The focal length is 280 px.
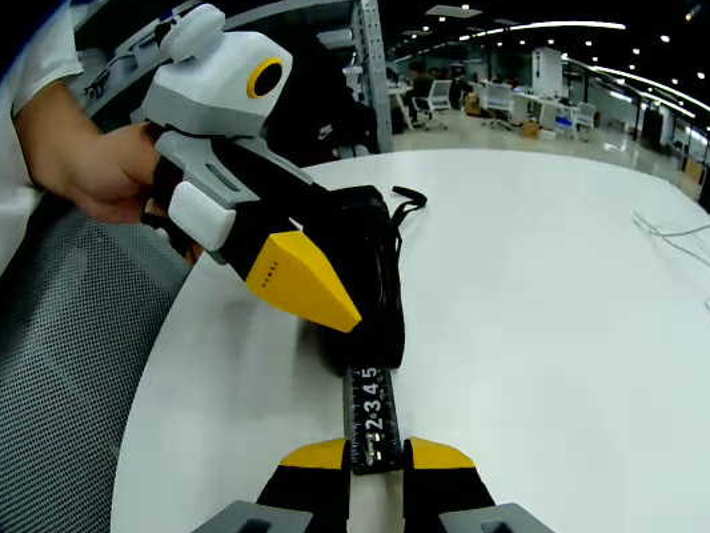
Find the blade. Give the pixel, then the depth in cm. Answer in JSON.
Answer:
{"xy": [369, 417], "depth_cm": 12.3}

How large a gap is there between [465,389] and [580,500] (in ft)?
0.317

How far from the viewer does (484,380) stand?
0.451 ft

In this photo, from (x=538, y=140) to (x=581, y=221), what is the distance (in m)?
3.713

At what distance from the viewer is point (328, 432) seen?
0.129m

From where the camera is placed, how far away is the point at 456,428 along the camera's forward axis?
0.393 feet

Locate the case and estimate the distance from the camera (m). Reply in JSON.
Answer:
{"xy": [372, 281], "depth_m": 0.136}

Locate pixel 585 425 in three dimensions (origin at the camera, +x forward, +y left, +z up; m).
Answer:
(0.099, -0.128, -0.085)

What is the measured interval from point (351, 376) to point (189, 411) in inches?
4.47

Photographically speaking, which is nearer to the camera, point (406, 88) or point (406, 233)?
point (406, 233)

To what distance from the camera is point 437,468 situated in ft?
0.232

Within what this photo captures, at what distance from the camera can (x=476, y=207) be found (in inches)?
11.10

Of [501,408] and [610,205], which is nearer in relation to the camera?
[501,408]

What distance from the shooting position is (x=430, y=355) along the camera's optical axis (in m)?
0.157

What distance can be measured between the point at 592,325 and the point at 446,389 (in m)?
0.124

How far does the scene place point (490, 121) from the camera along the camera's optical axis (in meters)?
3.571

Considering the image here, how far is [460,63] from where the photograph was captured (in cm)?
399.5

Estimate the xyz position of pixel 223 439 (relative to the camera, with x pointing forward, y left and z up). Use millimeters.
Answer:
(130, 80, -97)

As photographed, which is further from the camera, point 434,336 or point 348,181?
point 348,181
